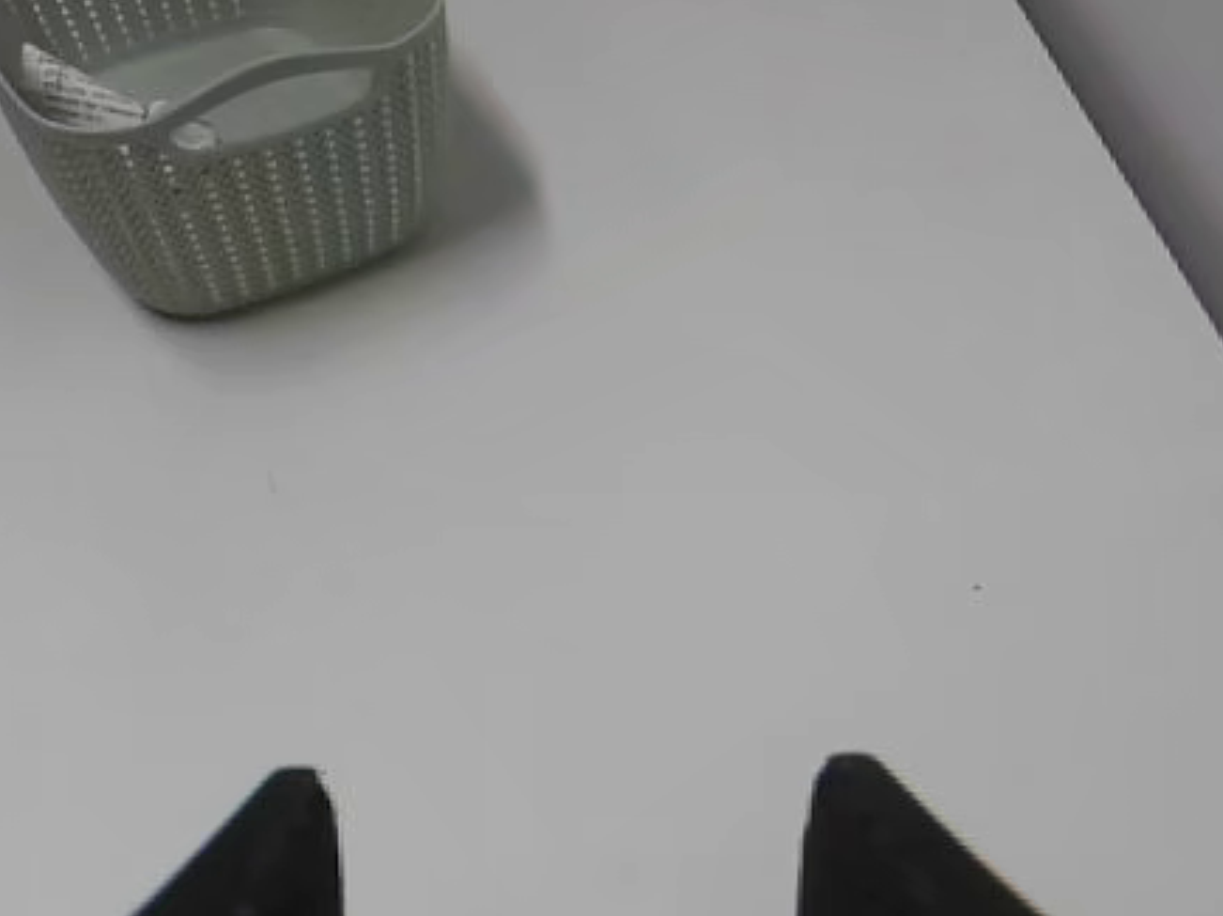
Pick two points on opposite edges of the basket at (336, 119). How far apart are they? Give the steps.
Physical span: about 13.6 cm
Opposite edges: (18, 133), (441, 133)
Span in pixels = 441 - 18 = 423 px
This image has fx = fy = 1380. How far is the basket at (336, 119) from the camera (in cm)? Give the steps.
Depth = focal length * physical span / span in pixels = 1380 * 13.6 / 423 = 44.4 cm
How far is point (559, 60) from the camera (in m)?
0.584
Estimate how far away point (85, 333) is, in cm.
49.8
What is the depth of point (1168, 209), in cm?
52.1
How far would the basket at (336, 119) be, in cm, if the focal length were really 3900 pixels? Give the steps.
Depth = focal length * physical span / span in pixels = 3900 * 13.6 / 423 = 125.4 cm
